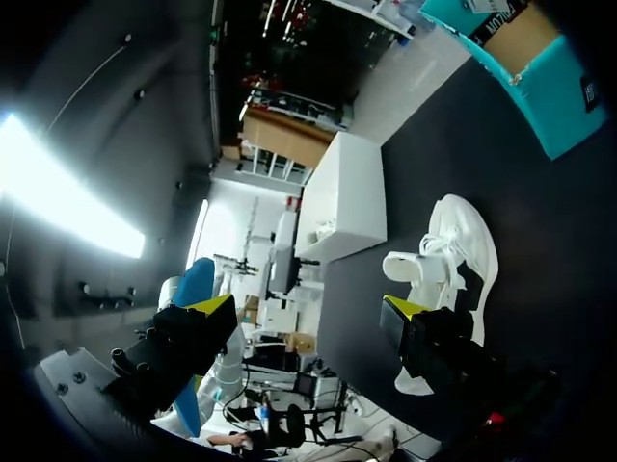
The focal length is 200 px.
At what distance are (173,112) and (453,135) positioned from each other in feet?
13.689

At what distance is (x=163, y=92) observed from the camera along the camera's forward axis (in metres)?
2.146

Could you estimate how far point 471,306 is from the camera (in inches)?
7.93

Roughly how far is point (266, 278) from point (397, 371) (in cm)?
276.2

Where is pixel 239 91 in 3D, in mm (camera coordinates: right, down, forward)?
(-1498, -2892, 3469)

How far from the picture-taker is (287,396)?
5.870 ft

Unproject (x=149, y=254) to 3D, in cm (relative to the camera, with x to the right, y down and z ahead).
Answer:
(-338.3, 57.7, 332.2)

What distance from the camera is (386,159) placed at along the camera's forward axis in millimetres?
540

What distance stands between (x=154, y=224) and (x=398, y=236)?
457.1 centimetres

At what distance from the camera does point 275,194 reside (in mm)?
5026

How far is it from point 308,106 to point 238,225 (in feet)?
10.036

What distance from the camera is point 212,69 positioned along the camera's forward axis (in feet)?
8.114

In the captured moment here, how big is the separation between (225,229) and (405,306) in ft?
16.013

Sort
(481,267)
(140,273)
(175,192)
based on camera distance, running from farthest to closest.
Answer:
(175,192), (140,273), (481,267)

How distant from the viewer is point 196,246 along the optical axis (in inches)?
161.96

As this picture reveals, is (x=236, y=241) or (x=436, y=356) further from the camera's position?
(x=236, y=241)

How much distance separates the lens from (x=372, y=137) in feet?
7.374

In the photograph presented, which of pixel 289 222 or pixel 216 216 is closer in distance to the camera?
pixel 289 222

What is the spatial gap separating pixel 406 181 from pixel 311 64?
3.725m

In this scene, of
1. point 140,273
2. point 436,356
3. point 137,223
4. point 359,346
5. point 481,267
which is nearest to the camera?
point 436,356

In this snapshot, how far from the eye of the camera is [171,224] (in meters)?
4.025

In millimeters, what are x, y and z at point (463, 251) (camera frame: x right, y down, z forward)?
(193, 31, 202)

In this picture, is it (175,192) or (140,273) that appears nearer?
(140,273)
